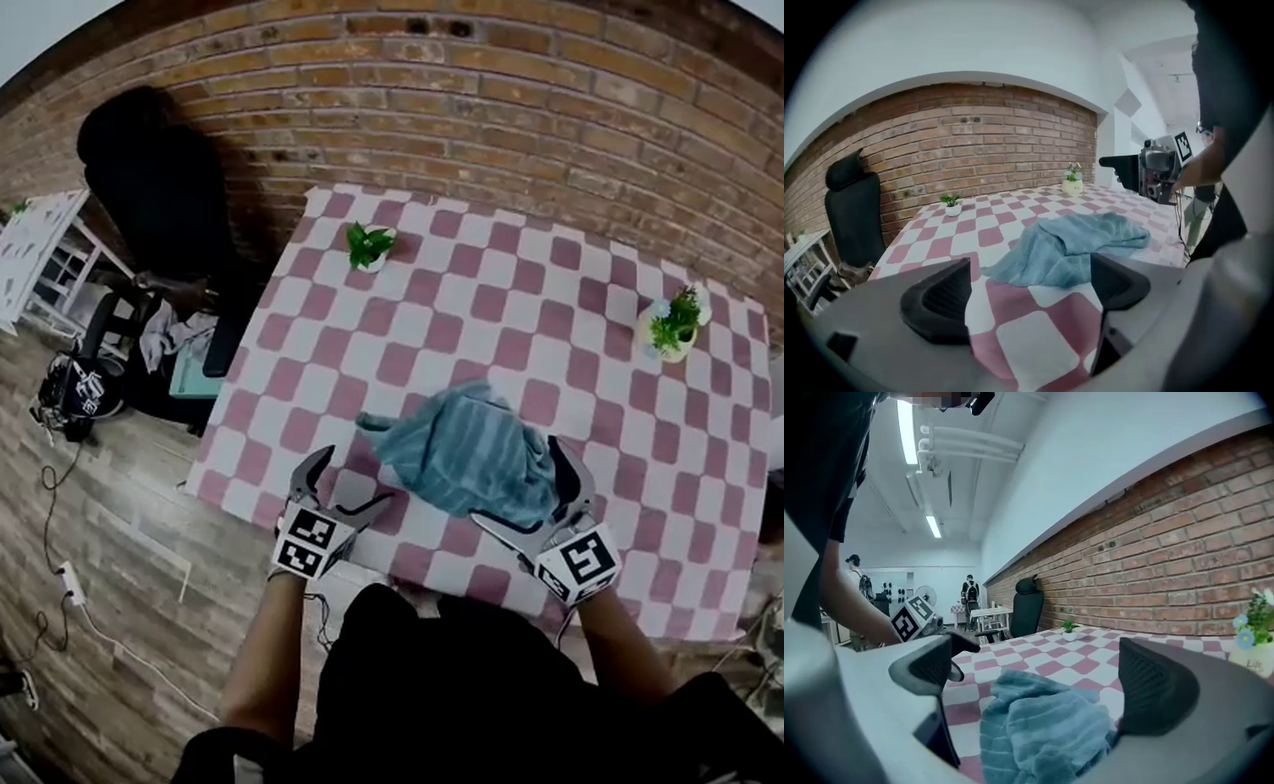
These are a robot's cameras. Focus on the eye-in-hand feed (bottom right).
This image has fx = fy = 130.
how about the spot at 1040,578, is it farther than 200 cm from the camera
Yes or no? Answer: No.
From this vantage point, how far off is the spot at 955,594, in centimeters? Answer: Roughly 407.3 cm.
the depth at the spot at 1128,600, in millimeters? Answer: Roughly 520 mm.
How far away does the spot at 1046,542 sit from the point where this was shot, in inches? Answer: Roughly 43.5 in.
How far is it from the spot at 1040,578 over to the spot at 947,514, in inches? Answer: Roughly 132.1 in.
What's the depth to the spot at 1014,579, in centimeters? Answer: Roughly 186.0 cm.
